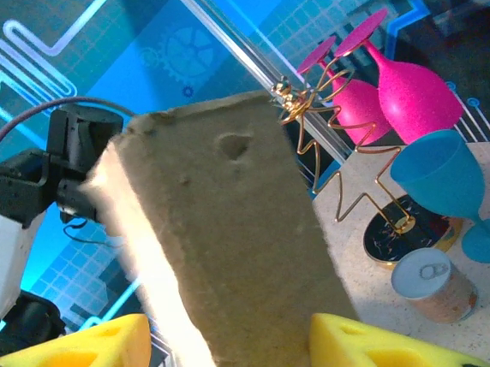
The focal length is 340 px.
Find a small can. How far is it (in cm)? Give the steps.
Pixel: (427, 279)
Endpoints: (417, 308), (453, 265)
Span in pixels = √((453 − 417)² + (308 − 265)²) = 56 px
True span ≈ 6.7 cm
Distance from the camera = focal length × true span ÷ span in pixels = 340 × 6.7 ÷ 56 = 40.7 cm
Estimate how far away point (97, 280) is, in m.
0.856
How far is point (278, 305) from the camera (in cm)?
9.1
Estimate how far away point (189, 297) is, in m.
0.083
